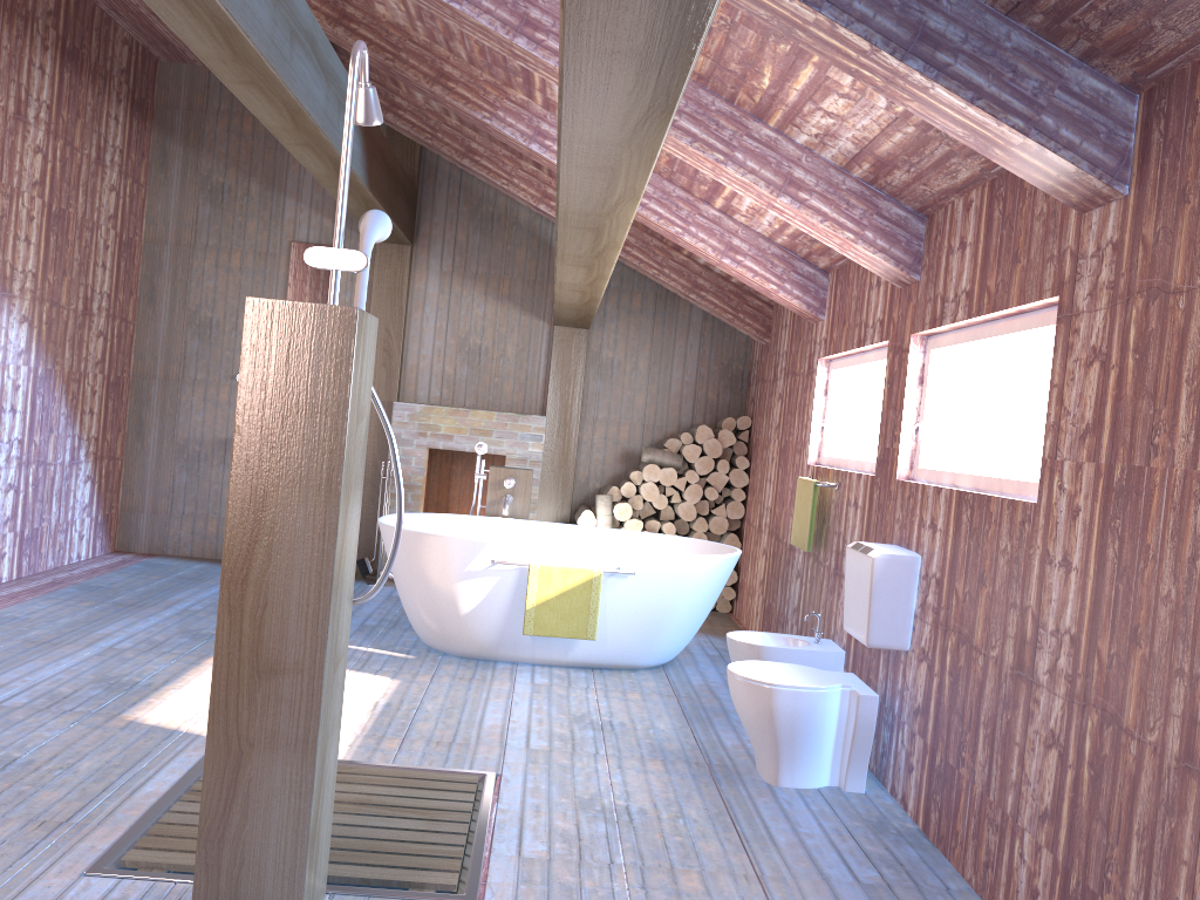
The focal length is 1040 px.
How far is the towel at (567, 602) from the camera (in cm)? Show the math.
Edges: (526, 598), (599, 605)
True size ≈ 36.2 cm
Apparent size = √((599 − 526)² + (605 − 598)²) = 73 px
Depth = focal length × true size ÷ apparent size = 1040 × 36.2 ÷ 73 = 515.7 cm
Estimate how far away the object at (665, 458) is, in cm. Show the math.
Edges: (641, 454), (685, 462)
True size ≈ 32.2 cm
Apparent size = √((685 − 641)² + (462 − 454)²) = 45 px
Depth = focal length × true size ÷ apparent size = 1040 × 32.2 ÷ 45 = 744.2 cm
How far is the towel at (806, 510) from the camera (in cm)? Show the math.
Edges: (808, 477), (801, 549)
True size ≈ 36.9 cm
Apparent size = √((808 − 801)² + (549 − 477)²) = 72 px
Depth = focal length × true size ÷ apparent size = 1040 × 36.9 ÷ 72 = 533.0 cm
